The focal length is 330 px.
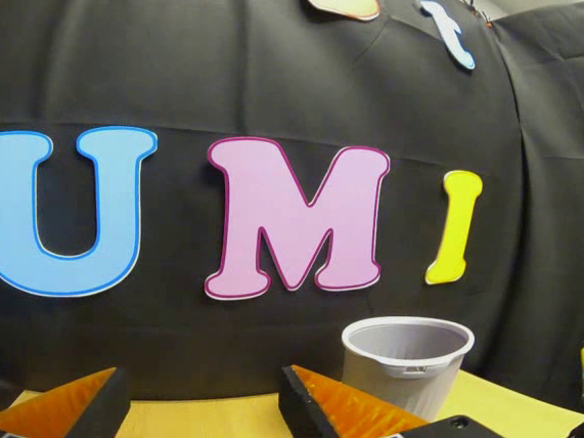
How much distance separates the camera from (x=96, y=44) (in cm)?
40.2

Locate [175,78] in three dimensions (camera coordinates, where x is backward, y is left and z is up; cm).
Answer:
(-45.7, 17.3, 26.1)

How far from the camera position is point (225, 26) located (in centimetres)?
47.9

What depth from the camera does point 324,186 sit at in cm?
58.1

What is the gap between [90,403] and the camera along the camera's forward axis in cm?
8.6

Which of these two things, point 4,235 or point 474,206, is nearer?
point 4,235

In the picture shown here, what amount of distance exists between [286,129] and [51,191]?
40.3 centimetres

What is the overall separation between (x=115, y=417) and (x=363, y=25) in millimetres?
809

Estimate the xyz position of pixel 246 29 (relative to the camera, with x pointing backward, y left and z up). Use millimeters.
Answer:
(-497, 56, 388)

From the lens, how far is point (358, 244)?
624 mm

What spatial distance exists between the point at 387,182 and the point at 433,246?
0.215m

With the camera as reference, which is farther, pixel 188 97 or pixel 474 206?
pixel 474 206

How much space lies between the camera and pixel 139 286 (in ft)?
1.536

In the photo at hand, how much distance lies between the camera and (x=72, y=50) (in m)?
0.386

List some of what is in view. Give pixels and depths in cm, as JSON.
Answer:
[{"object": "garbage bin", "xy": [406, 361], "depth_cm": 39.3}]

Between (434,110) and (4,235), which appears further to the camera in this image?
(434,110)

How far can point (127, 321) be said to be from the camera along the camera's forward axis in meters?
0.467

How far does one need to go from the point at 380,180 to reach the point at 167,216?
0.411 meters
